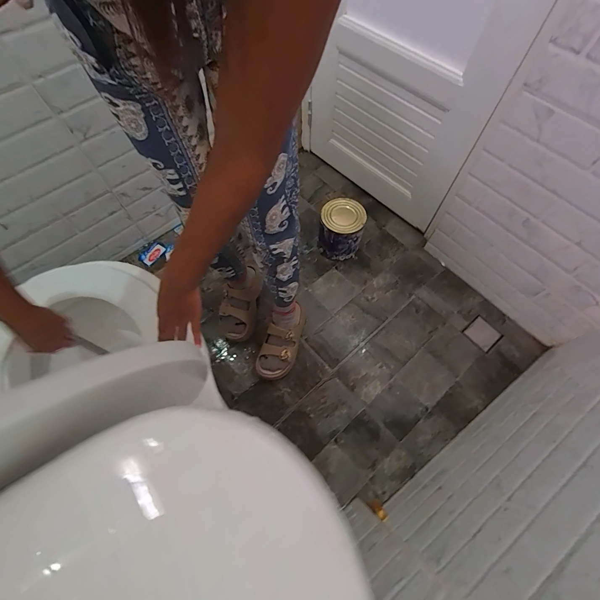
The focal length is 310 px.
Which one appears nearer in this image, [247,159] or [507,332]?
[247,159]

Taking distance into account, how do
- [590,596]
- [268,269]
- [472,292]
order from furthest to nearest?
[472,292] > [268,269] > [590,596]

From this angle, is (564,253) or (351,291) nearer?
(564,253)

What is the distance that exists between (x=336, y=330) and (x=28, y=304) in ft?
2.507

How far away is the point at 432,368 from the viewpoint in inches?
36.89

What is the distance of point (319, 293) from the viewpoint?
1054mm

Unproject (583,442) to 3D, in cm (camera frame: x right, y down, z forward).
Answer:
(41.2, 20.7, 44.4)

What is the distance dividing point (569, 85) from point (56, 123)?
107.0cm

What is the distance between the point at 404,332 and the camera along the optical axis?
99.0 centimetres

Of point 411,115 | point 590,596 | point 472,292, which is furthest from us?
point 472,292

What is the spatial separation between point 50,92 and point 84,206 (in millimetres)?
297

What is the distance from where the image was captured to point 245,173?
1.054 ft

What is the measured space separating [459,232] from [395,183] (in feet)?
0.970

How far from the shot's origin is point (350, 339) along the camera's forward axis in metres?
0.983

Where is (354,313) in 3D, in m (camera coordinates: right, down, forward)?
(0.182, 0.046, 1.023)

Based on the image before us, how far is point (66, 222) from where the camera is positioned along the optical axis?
2.857 feet

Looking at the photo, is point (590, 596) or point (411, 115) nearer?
point (590, 596)

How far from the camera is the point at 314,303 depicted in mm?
1039

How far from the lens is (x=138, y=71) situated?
16.10 inches

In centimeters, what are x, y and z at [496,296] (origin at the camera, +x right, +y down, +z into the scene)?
(63.6, -1.2, 99.3)

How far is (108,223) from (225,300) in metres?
0.442

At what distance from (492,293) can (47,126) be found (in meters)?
1.294

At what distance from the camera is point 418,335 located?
988mm
